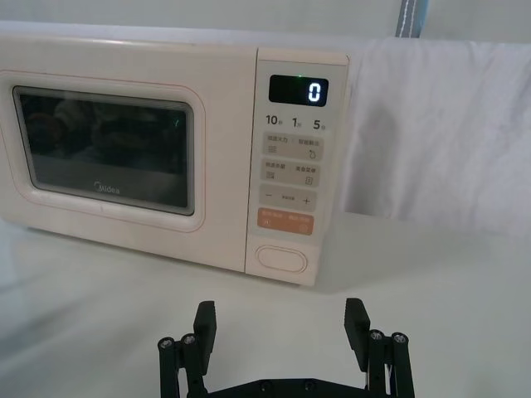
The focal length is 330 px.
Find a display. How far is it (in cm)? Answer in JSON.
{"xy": [299, 90], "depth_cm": 29.3}
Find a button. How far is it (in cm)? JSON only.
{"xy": [290, 260], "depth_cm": 35.9}
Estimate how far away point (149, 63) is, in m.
0.32
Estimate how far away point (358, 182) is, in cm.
66.0
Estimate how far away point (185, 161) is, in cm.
35.3
